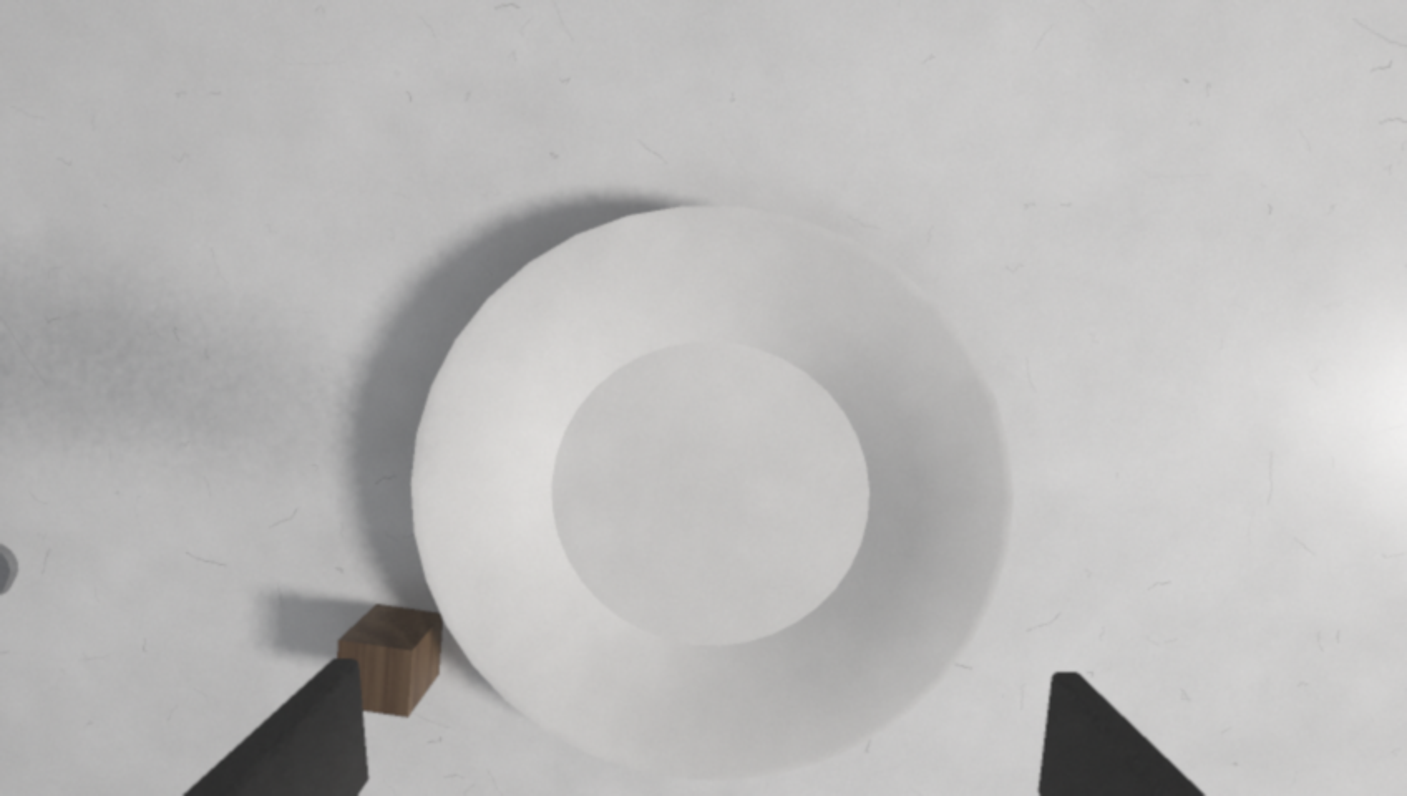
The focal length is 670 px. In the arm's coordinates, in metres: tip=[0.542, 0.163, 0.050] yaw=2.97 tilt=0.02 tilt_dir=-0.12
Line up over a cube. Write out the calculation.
Cube: at (394, 657)
Where the gripper would land: (715, 486)
Error right in the image ≈ -0.099 m
Error up in the image ≈ -0.053 m
Image right, in the arm's axes = (cos(yaw), sin(yaw)) = (cos(2.97), sin(2.97)) = (-0.985, 0.171)
Image up, in the arm's axes = (-sin(yaw), cos(yaw)) = (-0.171, -0.985)
Move = error right · image right + error up · image up = -0.099 · (-0.985, 0.171) + (-0.053) · (-0.171, -0.985) = (0.107, 0.035) m
Goal = tip + move = (0.542, 0.163) + (0.107, 0.035) = (0.649, 0.198) m
Distance to move = √(0.107² + 0.035²) = 0.113 m
Lined up before moving (within 0.02 m)? 0.113 ≥ 0.02, so no
